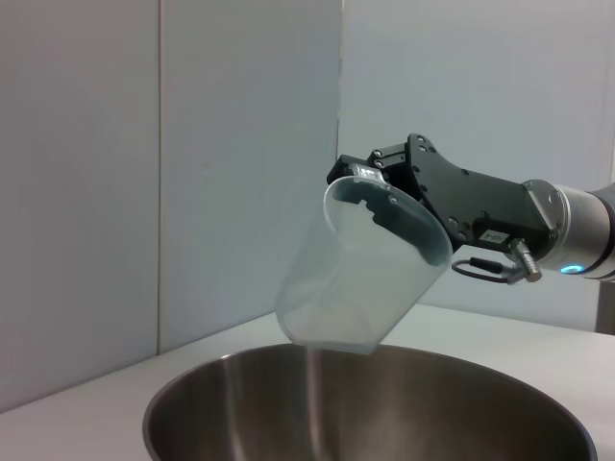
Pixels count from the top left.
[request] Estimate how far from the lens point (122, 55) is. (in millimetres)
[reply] 549
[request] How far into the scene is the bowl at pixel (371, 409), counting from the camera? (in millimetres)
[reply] 387
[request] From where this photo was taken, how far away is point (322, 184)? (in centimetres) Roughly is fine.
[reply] 89
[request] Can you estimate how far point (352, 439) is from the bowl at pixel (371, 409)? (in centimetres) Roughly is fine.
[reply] 2
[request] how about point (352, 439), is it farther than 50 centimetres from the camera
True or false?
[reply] false
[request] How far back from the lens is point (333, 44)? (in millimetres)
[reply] 879
